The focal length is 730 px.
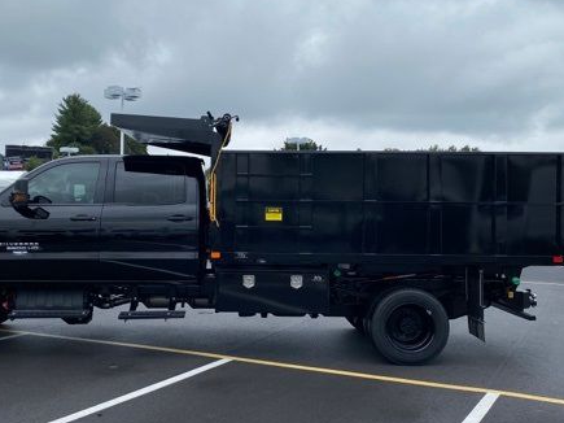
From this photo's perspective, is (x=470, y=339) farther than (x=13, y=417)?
Yes

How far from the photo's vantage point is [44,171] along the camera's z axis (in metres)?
8.03

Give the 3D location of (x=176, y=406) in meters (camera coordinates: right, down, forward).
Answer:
(-0.88, 1.63, 6.07)

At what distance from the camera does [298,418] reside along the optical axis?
5.87m

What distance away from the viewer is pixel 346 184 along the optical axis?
7.77 meters

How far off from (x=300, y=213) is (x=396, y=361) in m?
1.90

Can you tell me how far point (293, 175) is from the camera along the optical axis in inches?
305

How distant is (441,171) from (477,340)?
106 inches

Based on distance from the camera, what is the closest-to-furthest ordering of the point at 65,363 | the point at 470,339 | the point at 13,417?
the point at 13,417 < the point at 65,363 < the point at 470,339

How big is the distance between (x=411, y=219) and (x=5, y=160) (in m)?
62.5

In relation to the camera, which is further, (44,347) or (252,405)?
(44,347)

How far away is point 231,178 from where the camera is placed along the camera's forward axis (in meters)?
7.72

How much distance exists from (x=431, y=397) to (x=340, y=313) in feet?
6.13

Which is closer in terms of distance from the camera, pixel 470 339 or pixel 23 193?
pixel 23 193

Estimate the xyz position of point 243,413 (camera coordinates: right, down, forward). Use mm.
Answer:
(-319, 1647, 5961)

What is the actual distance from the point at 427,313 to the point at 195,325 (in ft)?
11.7

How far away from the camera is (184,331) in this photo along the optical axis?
31.6 feet

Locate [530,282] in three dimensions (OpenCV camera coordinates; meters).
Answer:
(5.65, 1.60, 16.97)

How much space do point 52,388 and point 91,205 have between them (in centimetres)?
220

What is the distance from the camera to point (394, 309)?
26.1 feet

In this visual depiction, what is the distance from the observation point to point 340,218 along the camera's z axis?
7.80 m

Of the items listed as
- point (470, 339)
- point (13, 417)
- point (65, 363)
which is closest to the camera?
point (13, 417)

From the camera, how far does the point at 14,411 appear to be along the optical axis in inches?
230
